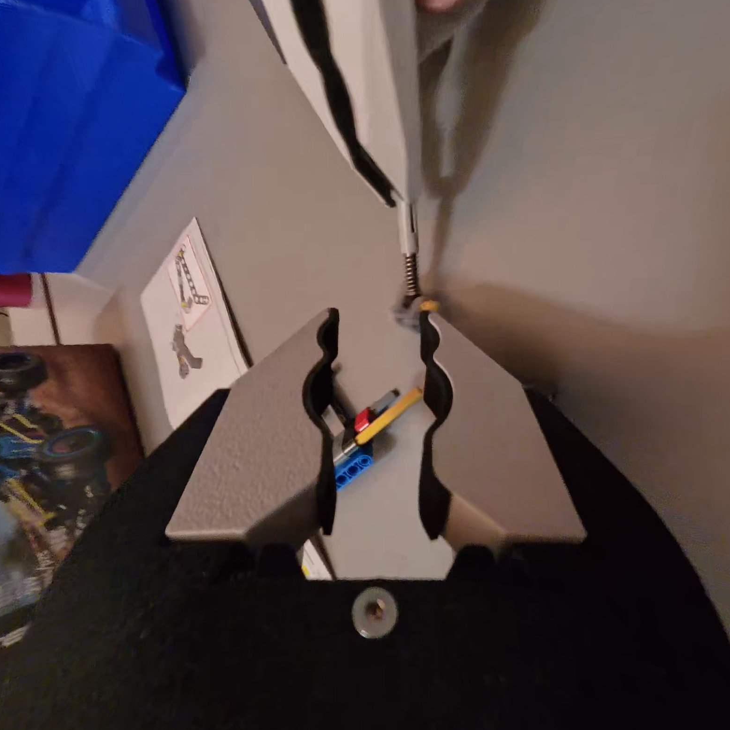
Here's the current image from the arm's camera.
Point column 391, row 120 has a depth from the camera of 4.5 in.
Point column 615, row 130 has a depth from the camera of 4.9 in.
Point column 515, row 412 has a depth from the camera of 3.4 in.
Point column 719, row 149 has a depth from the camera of 4.3 in.
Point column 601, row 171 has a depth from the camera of 5.0 in.
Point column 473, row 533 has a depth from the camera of 2.7 in.
